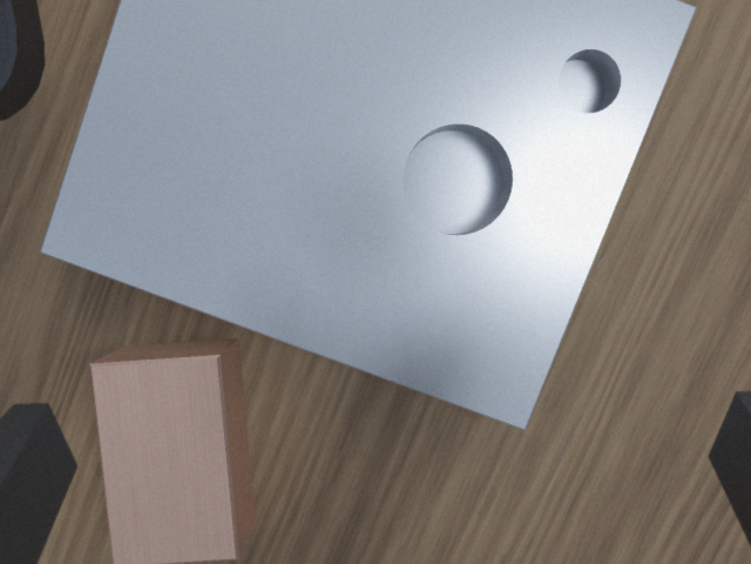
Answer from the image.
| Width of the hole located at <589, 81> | 0.017 meters |
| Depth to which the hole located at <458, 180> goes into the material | 0.014 meters |
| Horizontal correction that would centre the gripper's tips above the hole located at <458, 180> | 0.044 meters |
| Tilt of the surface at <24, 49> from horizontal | 90 degrees |
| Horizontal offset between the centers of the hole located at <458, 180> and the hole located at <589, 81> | 0.043 meters |
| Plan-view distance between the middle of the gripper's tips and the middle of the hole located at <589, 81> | 0.085 meters |
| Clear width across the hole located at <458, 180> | 0.030 meters |
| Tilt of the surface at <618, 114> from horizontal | 0 degrees |
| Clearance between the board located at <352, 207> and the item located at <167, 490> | 0.008 meters |
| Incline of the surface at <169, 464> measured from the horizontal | 0 degrees |
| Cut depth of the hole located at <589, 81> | 0.012 meters |
